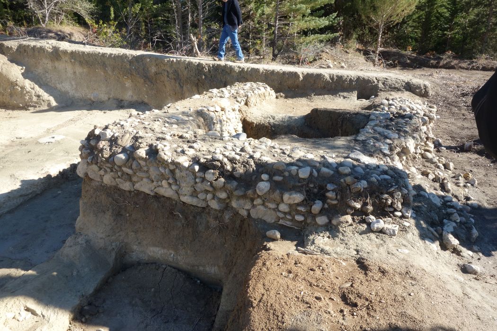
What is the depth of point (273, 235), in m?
2.953
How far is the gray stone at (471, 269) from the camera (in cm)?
281.2
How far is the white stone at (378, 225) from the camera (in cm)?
287.1
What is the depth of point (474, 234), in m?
3.232
